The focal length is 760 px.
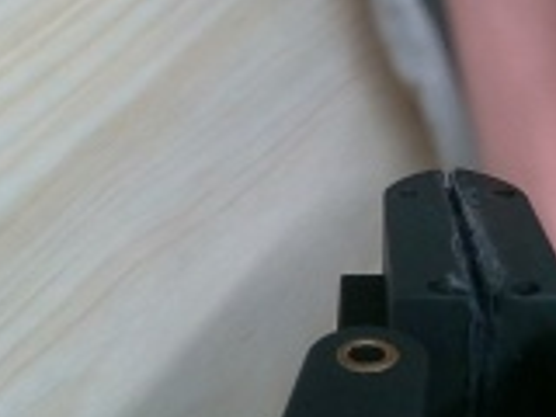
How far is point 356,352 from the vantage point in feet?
0.247

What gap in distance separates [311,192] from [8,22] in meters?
0.076

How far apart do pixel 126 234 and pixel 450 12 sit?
80 mm

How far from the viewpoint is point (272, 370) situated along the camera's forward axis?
133 millimetres

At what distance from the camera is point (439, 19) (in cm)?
15.9

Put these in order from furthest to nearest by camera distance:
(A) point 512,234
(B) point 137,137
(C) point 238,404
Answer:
(B) point 137,137, (C) point 238,404, (A) point 512,234

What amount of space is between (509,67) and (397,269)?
67mm

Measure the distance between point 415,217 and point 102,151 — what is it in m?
0.078

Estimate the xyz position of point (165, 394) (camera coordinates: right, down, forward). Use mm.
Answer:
(-18, 31, 131)

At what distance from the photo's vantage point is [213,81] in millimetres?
161

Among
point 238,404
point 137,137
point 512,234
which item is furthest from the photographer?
point 137,137

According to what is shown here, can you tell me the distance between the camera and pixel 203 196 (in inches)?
5.83

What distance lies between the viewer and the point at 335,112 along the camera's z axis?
0.516ft

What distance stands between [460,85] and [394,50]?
0.69 inches

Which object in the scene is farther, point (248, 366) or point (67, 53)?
point (67, 53)

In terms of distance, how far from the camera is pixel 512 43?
136 millimetres

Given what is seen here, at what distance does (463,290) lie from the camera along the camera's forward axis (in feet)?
0.261

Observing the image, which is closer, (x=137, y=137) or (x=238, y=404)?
(x=238, y=404)

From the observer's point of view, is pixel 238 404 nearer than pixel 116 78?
Yes

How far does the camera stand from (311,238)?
0.473 ft

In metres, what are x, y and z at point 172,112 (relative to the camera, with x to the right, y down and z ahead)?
(-0.021, -0.019, 0.157)

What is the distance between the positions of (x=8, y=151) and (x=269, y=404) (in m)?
0.070

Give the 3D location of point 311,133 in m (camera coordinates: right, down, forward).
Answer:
(0.007, -0.015, 0.155)
